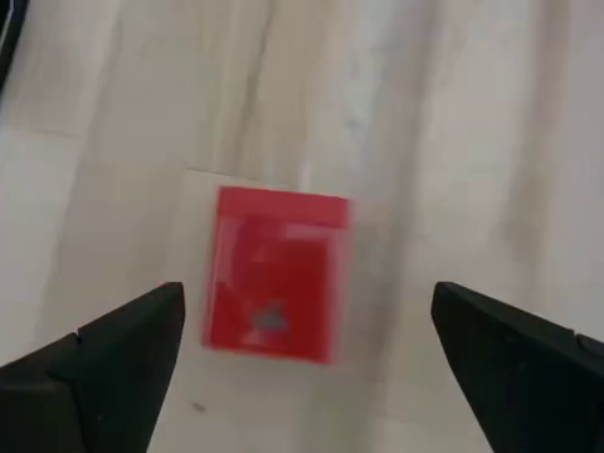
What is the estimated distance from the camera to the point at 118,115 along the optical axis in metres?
0.170

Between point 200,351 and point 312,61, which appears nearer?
point 200,351

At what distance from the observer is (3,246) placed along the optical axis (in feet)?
0.519

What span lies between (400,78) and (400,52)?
12mm

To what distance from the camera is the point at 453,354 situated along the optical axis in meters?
0.098

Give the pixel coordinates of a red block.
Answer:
[277, 273]

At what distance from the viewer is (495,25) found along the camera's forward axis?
0.187 metres

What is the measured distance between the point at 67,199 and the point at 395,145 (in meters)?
0.139

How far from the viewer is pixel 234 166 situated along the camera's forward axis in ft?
0.556

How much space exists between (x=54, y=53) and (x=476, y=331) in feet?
0.641

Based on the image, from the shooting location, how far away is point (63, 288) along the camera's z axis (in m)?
0.157

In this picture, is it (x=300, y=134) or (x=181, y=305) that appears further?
(x=300, y=134)

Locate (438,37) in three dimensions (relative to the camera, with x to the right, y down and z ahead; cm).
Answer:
(5.9, -8.3, 18.4)

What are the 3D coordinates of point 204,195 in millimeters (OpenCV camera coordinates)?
(-41, -13, 167)

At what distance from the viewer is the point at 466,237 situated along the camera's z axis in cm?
17.0

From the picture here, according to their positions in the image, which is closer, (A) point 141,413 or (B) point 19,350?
(A) point 141,413

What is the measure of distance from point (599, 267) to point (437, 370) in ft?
0.255

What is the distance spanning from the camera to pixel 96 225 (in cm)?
16.2
